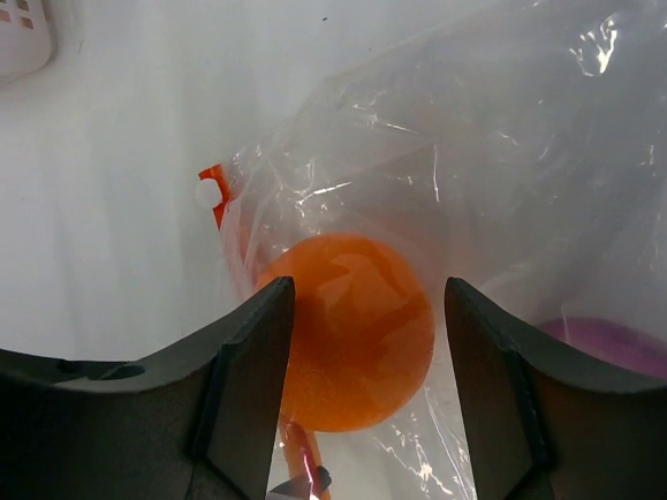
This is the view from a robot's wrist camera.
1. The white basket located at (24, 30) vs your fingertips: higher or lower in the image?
higher
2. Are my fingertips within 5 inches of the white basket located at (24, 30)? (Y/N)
N
